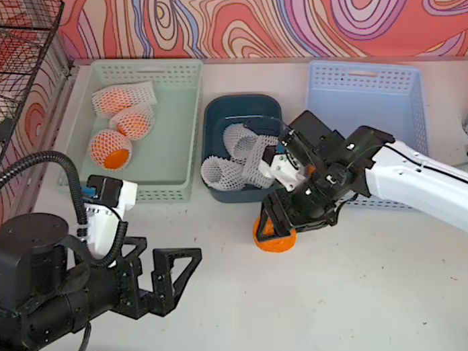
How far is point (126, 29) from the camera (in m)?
1.192
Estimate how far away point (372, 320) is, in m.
0.841
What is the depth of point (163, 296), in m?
0.513
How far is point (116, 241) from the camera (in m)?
0.482
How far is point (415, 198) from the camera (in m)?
0.565
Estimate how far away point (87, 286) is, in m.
0.489
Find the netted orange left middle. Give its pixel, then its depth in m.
(111, 151), 0.975 m
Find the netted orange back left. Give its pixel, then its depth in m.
(108, 100), 1.066 m
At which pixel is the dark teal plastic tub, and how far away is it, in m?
(260, 112), 1.075 m
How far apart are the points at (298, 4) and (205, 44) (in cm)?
25.9
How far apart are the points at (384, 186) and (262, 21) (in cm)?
68.7
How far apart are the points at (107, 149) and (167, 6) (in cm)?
36.9
